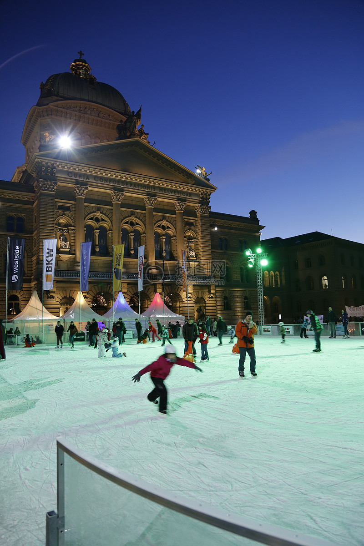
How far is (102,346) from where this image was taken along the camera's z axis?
17.2 m

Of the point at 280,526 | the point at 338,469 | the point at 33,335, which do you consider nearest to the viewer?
the point at 280,526

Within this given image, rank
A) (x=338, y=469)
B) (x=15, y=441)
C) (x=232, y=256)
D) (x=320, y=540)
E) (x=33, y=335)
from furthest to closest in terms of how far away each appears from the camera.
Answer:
(x=232, y=256) > (x=33, y=335) > (x=15, y=441) > (x=338, y=469) > (x=320, y=540)

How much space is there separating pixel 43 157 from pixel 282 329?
90.4ft

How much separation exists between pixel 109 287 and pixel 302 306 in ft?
109

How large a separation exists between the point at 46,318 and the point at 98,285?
1037cm

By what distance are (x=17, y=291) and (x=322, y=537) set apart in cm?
3793

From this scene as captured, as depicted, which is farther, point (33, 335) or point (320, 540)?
point (33, 335)

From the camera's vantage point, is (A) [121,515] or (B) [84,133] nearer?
(A) [121,515]

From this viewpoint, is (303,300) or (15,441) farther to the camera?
(303,300)

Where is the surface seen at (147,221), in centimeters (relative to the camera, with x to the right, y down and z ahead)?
(-385, -573, 4344)

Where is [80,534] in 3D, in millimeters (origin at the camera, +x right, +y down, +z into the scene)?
(-568, 1462, 2166)

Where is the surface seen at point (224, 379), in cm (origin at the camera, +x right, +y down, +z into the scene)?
(114, 284, 1038)

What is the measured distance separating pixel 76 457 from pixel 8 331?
3024 cm

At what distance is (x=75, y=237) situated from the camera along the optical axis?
127ft

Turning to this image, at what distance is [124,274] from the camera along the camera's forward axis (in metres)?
40.1

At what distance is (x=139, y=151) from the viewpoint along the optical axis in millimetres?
43844

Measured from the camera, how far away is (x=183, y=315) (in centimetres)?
4356

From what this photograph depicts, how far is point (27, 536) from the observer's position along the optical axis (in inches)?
115

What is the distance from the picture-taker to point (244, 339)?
10.2m

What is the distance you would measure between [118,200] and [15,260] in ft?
49.7

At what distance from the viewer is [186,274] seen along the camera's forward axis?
4112 centimetres

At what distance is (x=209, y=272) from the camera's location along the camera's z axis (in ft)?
152
